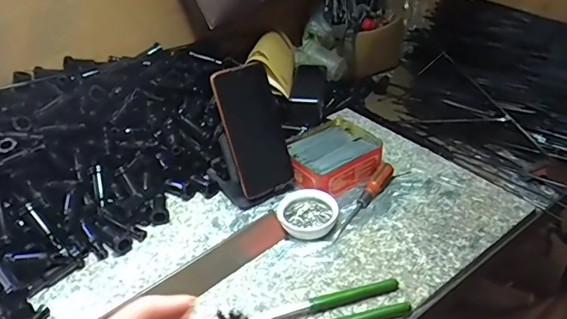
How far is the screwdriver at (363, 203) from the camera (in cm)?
59.2
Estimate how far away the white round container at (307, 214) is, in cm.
57.1
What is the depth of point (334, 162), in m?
0.626
